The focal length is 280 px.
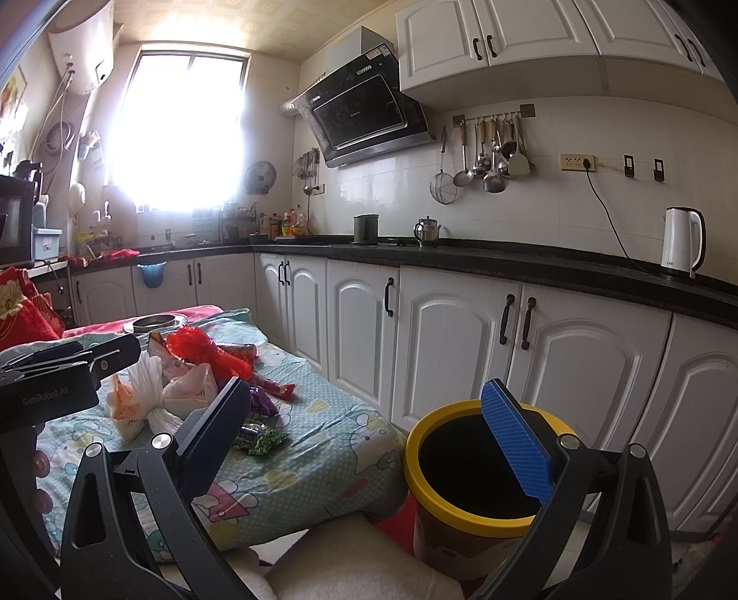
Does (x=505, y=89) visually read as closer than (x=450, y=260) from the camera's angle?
No

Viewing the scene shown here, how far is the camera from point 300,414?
33.8 centimetres

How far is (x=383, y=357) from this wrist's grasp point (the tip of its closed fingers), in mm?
883

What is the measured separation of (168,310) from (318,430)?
1.57 m

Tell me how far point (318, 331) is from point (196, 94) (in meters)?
2.31

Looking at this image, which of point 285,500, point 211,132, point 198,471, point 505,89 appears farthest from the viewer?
point 211,132

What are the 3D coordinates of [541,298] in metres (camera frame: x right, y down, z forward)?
(0.404, -0.011, 0.564)

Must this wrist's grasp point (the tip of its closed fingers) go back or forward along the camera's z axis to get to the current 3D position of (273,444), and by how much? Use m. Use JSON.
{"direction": "forward", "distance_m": 0.133}

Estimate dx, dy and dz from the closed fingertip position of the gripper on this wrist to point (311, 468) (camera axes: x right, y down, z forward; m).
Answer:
(-0.057, 0.130, 0.118)

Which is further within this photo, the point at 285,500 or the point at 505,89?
the point at 505,89

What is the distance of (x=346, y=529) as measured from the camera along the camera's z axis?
24.2 cm

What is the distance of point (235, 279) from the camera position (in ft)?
5.51

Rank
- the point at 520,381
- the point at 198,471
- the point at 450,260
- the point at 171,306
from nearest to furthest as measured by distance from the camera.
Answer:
the point at 198,471
the point at 520,381
the point at 450,260
the point at 171,306

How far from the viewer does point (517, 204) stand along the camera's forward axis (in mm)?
1052

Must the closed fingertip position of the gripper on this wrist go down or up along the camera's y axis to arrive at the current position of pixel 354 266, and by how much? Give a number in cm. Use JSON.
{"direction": "up", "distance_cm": 17.2}

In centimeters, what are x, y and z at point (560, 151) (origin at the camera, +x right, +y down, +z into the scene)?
(80.4, -62.8, 84.3)

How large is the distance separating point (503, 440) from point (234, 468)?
0.851 feet

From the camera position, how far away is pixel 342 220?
1922mm

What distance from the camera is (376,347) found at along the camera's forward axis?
101.2cm

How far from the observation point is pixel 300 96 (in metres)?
1.48

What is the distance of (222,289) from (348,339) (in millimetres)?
1006

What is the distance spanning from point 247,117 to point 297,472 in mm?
2684

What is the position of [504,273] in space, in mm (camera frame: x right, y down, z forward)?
(329, -69, 616)

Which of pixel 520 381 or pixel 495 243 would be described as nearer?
pixel 520 381

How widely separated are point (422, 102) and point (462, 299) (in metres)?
1.05

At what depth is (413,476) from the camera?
0.945 feet

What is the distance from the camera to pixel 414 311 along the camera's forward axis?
0.86m
